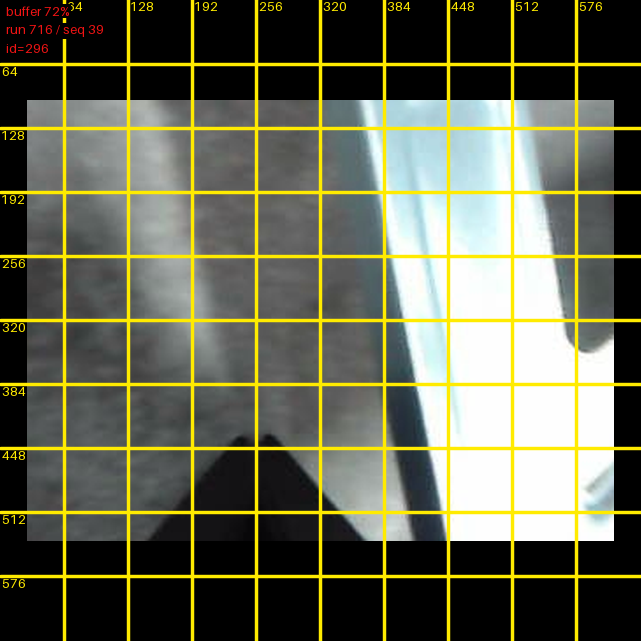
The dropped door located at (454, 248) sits 96mm from the camera.
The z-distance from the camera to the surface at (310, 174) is 132mm.
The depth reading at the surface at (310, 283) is 134mm.
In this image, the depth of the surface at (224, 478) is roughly 107mm.
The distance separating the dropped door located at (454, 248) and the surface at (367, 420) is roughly 57mm.
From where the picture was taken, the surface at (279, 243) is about 128mm away.
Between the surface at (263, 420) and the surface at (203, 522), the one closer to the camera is the surface at (203, 522).
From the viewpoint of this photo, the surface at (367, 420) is 146mm away.
